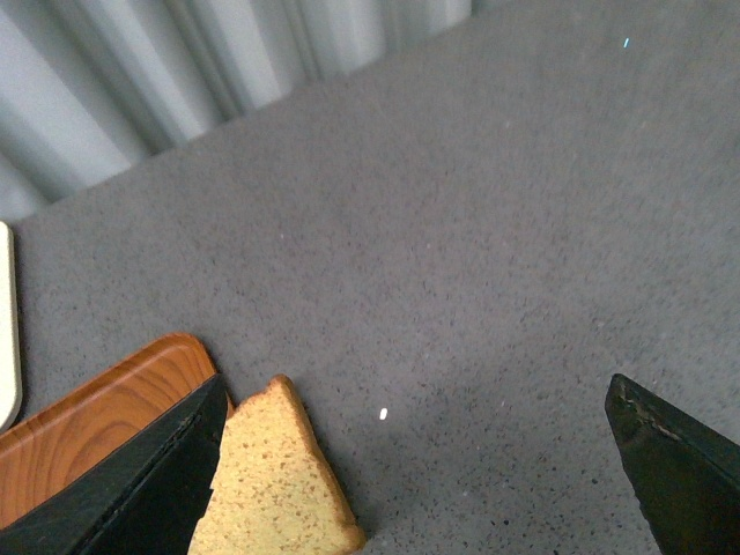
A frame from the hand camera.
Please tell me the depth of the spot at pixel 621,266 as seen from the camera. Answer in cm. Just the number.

34.5

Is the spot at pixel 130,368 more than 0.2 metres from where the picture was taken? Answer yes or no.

Yes.

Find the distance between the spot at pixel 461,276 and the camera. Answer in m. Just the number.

0.364

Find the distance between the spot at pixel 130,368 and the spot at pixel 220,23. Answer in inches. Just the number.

14.1

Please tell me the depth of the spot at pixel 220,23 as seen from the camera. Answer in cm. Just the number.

47.5

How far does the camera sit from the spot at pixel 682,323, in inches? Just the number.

12.3

